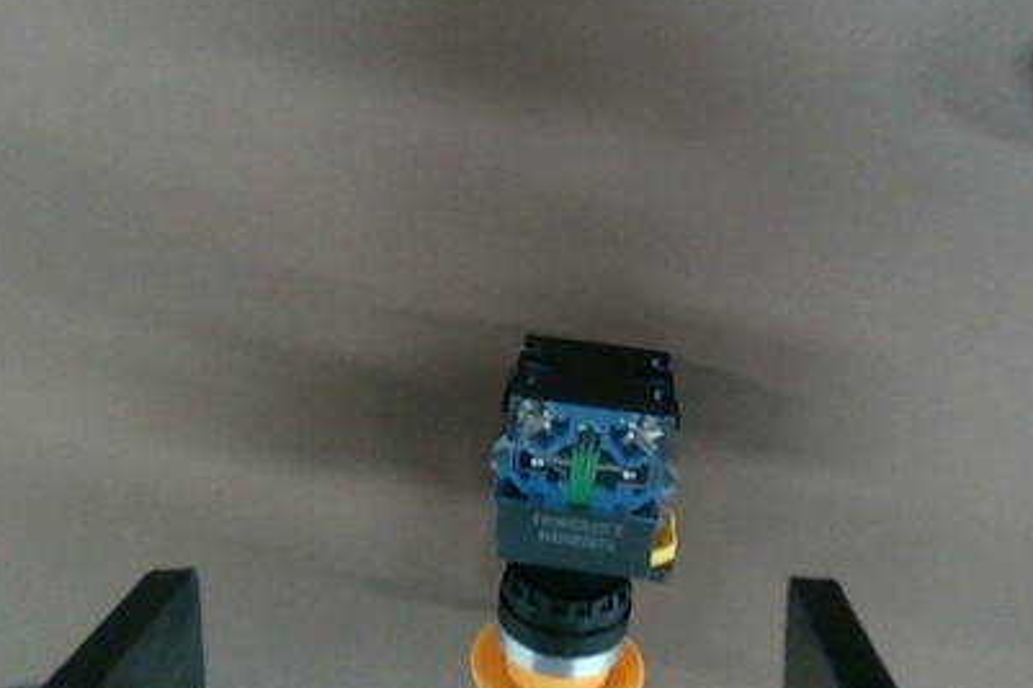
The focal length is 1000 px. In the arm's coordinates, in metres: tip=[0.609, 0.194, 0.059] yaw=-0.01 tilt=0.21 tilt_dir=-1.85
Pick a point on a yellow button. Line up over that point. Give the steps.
Yellow button: pixel (575, 532)
Spot straight below the gripper: (522, 474)
Offset right in the picture ≈ 0.010 m
Offset up in the picture ≈ -0.013 m
Picture right, in the arm's axes = (cos(yaw), sin(yaw)) = (cos(-0.01), sin(-0.01)) = (1.000, -0.010)
Picture up, in the arm's axes = (-sin(yaw), cos(yaw)) = (0.010, 1.000)
Move = offset right × picture right + offset up × picture up = 0.010 × (1.000, -0.010) + (-0.013) × (0.010, 1.000) = (0.010, -0.013) m
Target = tip + move = (0.609, 0.194) + (0.010, -0.013) = (0.619, 0.181) m
Distance to move = √(0.010² + (-0.013)²) = 0.016 m
Lined up to begin with (within 0.02 m)? 0.016 < 0.02, so yes
